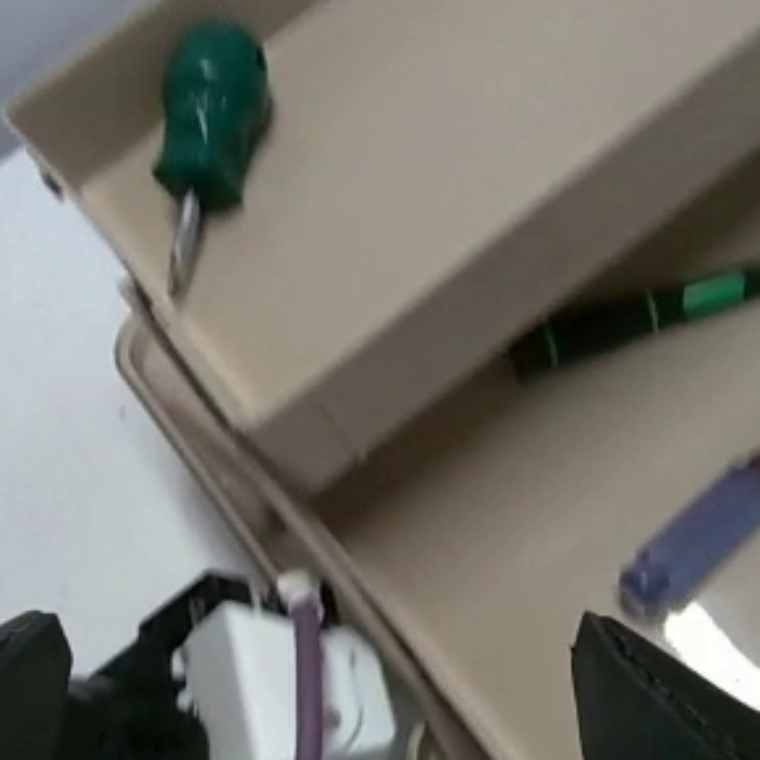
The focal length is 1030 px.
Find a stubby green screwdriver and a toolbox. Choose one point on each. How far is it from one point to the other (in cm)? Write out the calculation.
Stubby green screwdriver: pixel (218, 103), depth: about 32.4 cm
Toolbox: pixel (528, 119), depth: about 31.1 cm
Difference in the image plane: about 9.6 cm
Depth difference = 32.4 - 31.1 = 1.3 cm
Straight-line distance = sqrt(difference in the image plane^2 + depth difference^2) = sqrt(9.6^2 + 1.3^2) = 9.7 cm
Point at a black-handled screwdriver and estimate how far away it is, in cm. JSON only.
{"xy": [604, 326], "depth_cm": 34.0}
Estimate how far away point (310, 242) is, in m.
0.316
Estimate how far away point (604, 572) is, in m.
0.312
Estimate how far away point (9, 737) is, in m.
0.128
